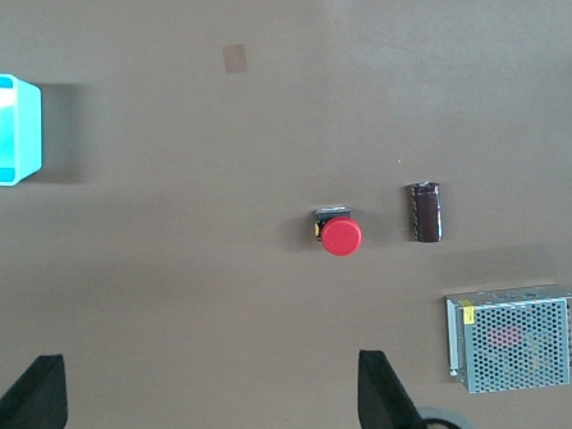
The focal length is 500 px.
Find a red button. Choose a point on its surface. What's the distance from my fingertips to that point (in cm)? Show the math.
Where the fingertips would meet: at (214, 364), depth: about 16.4 cm
Red button: at (339, 232), depth: about 48.2 cm
Forward = object depth - fingertip depth = 48.2 - 16.4 = 31.8 cm
Right of the fingertips: about 10.1 cm
Down from the fingertips: about -0.9 cm
Total distance = sqrt(forward^2 + right^2 + down^2) = sqrt(31.8^2 + 10.1^2 + (-0.9)^2) = 33.4 cm
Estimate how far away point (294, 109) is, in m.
0.544
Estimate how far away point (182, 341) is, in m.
0.578
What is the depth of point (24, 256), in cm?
57.2
